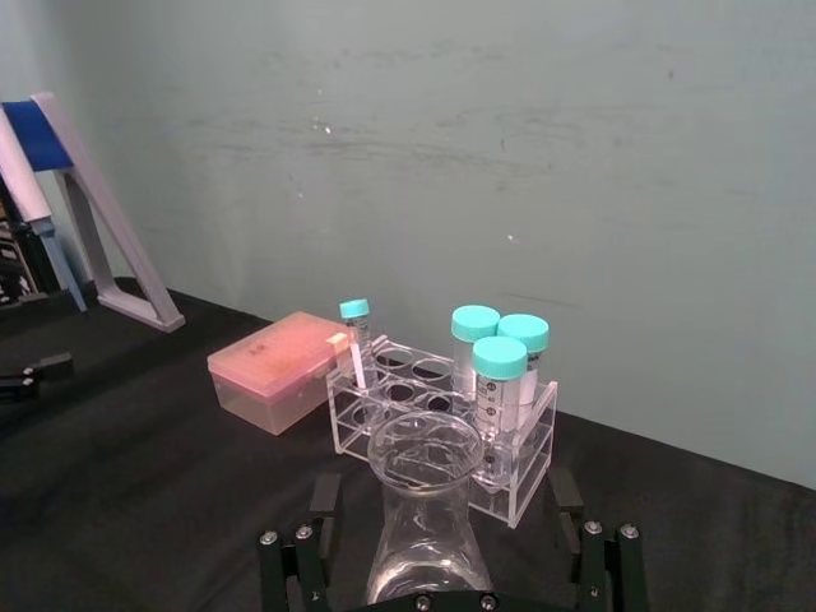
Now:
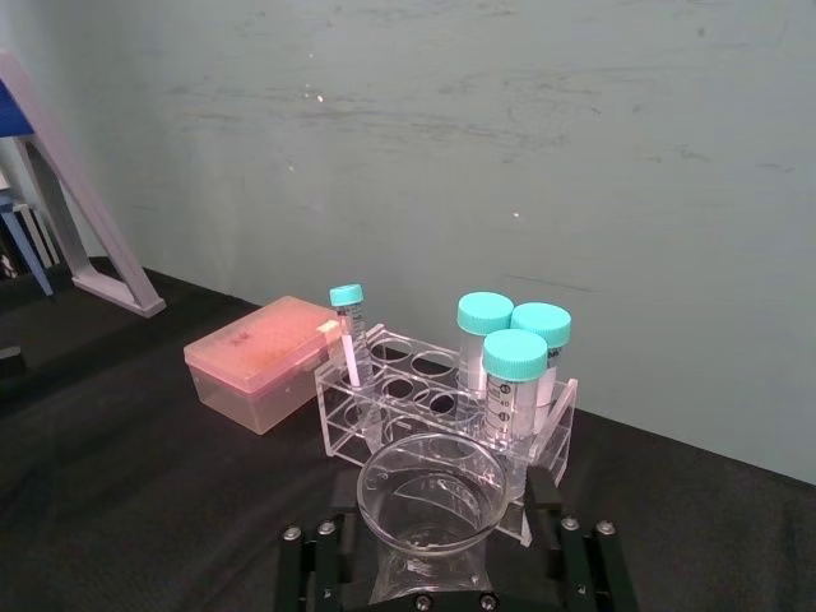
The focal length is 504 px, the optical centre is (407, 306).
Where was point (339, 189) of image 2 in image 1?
[345, 213]
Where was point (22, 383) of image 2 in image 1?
[58, 390]
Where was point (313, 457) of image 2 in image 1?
[323, 454]
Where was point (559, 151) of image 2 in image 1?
[548, 179]
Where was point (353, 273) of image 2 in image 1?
[357, 290]
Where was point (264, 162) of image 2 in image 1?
[275, 188]
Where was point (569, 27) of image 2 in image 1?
[554, 69]
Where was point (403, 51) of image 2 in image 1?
[405, 88]
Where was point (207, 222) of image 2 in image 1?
[219, 244]
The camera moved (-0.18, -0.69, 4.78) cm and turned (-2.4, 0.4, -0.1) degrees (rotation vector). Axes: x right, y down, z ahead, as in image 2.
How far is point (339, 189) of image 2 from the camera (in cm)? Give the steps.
Same point in image 1: (345, 213)
Lens distortion: small
With the camera's turn undone = (345, 213) rotated by (2.4, -0.4, 0.1) degrees = (341, 191)
Parallax in x = 341 - 339 = 2 px, too small to triangulate
Depth by eye ≈ 82.3 cm
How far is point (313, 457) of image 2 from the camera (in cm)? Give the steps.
Same point in image 1: (323, 454)
Lens distortion: small
With the camera's turn undone = (323, 454) rotated by (2.4, -0.4, 0.1) degrees = (320, 431)
Parallax in y = 431 - 457 = -26 px
Pixels from centre = 431 - 306 = 125 px
Depth = (focal length * move down - pixels from centre * move ahead) / parallax = (504 * (-0.69) - 125 * 4.78) / (-26) = (-347.76 - 597.5) / (-26) = -945.26 / (-26) = 36.4 cm
